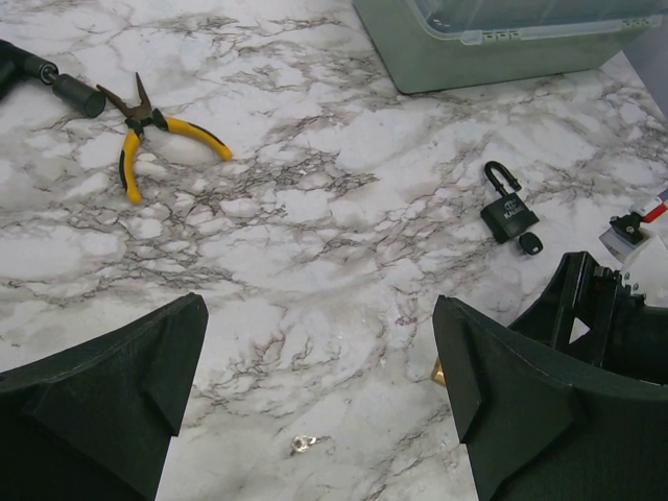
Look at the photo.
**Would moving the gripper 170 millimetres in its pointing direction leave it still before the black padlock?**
Yes

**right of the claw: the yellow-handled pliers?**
No

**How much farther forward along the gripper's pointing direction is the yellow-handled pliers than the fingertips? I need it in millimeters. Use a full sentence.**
For the fingertips to be even with the yellow-handled pliers, the arm must advance 307 millimetres.

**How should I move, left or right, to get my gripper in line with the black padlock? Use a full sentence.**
Relative to the gripper, the black padlock is on the right.

